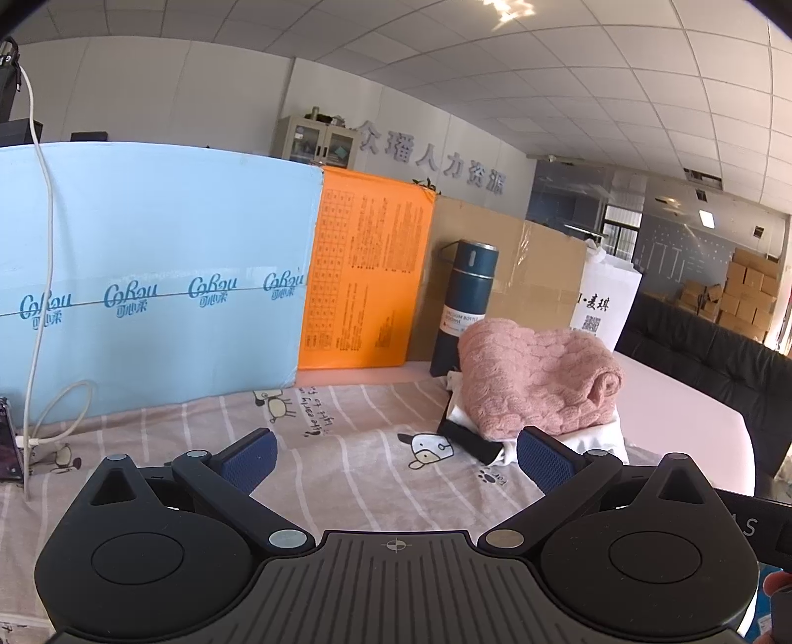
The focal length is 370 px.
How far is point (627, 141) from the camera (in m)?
3.398
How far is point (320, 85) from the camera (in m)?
3.383
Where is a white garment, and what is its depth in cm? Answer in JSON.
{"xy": [606, 437], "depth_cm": 38.5}
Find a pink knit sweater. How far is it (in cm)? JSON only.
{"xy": [557, 381], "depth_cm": 42.1}
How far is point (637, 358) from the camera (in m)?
1.653
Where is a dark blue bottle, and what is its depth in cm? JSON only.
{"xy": [466, 296], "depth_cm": 54.3}
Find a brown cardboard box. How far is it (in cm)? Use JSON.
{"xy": [540, 262], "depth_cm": 68.2}
